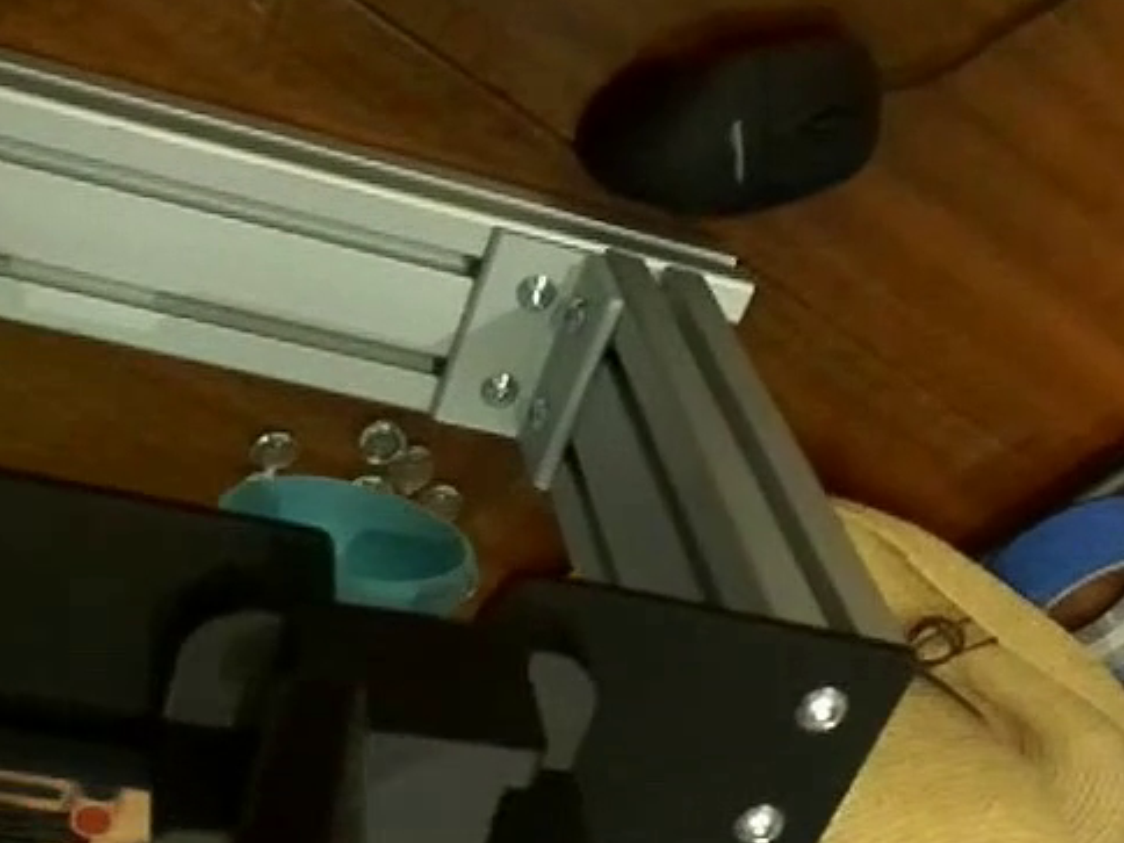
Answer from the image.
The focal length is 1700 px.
Question: Determine whether the metal bar located at (793, 495) is down or up from the black mouse located at (730, 124) in the image.
Answer: down

Question: Is the black mouse located at (730, 124) narrower than 0.026 m or not?
Answer: no

Question: Which way, right or left, should the metal bar located at (793, 495) be shifted to be centred horizontally in the image?
Answer: left

